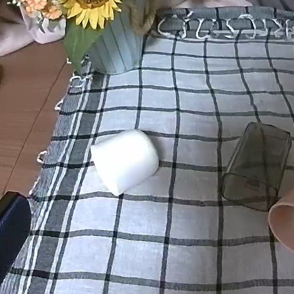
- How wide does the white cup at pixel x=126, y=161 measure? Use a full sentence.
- A gripper closing on the white cup at pixel x=126, y=161 needs an opening of about 76 millimetres.
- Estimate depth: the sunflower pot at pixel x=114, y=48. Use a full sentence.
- Seen from the camera, the sunflower pot at pixel x=114, y=48 lies at a depth of 543 millimetres.
